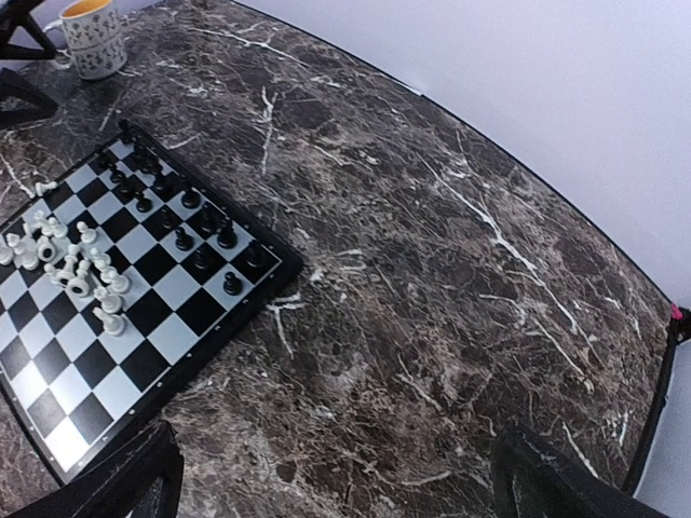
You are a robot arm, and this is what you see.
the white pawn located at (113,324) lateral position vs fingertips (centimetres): 17.2 to the left
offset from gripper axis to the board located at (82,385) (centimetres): 20.2 to the left, 10.4 down
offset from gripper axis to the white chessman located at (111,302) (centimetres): 18.5 to the left, 5.9 down
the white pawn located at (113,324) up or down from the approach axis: down
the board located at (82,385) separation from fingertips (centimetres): 25.1
